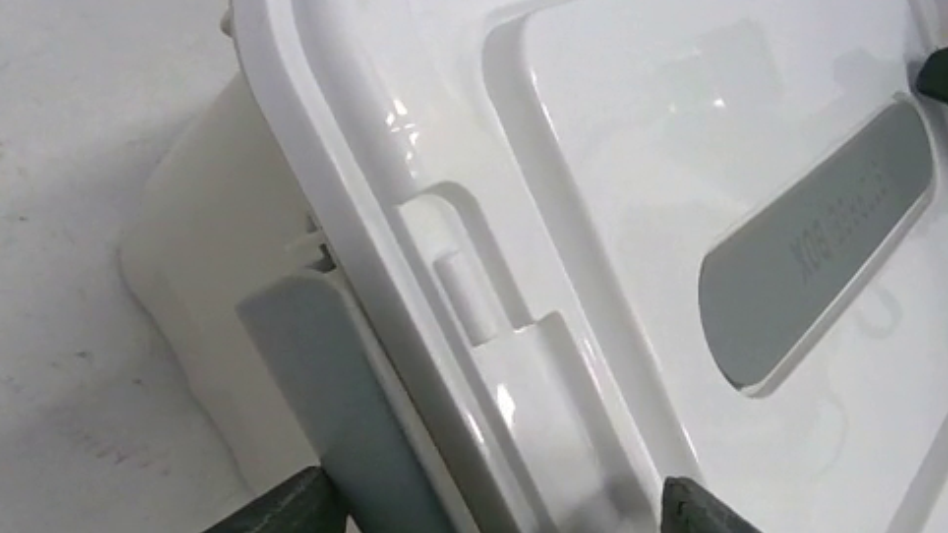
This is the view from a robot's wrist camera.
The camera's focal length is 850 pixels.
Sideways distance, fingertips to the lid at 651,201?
2.9 centimetres to the right
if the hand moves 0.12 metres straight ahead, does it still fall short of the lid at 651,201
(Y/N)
N
